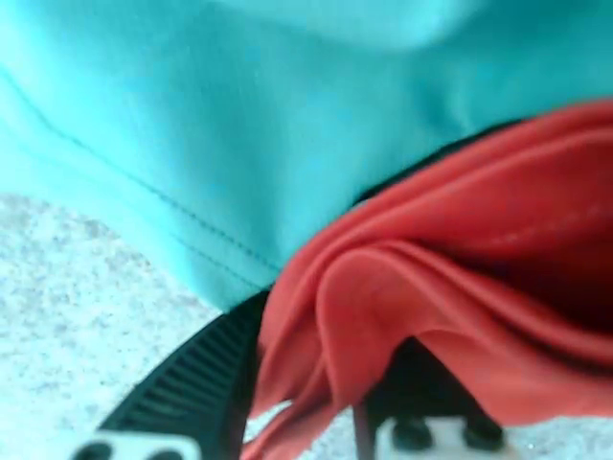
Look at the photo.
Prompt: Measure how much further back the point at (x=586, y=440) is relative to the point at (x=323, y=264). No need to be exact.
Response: By about 66mm.

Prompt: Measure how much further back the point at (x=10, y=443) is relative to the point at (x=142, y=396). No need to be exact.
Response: By about 61mm.

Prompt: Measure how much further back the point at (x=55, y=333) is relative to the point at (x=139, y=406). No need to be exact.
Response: By about 31mm.

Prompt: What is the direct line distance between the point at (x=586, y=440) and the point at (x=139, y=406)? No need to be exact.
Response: ~176mm

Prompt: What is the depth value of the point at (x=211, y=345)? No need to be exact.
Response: Roughly 103mm from the viewpoint.

